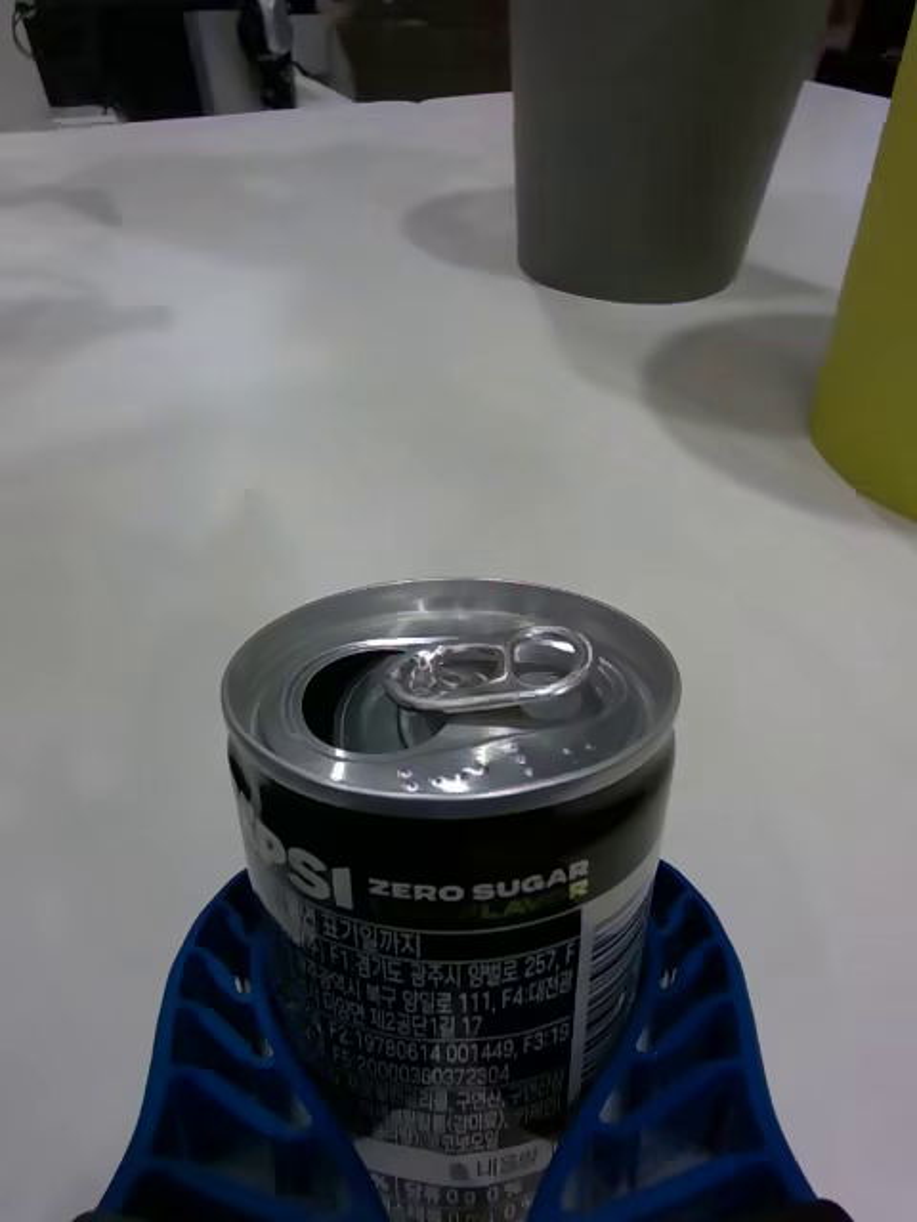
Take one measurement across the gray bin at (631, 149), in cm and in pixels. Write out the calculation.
Real size ≈ 15.7 cm
Edge pixels: (516, 150), (778, 150)
Size in pixels = 778 − 516 = 262 px
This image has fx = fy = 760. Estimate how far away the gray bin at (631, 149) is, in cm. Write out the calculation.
Depth = focal length × real size / size in pixels = 760 × 15.7 / 262 = 45.5 cm
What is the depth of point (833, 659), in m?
0.26
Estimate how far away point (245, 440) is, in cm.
35.8
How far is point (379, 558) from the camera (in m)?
0.29
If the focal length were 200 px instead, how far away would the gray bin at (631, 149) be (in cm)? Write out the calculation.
Depth = focal length × real size / size in pixels = 200 × 15.7 / 262 = 12.0 cm
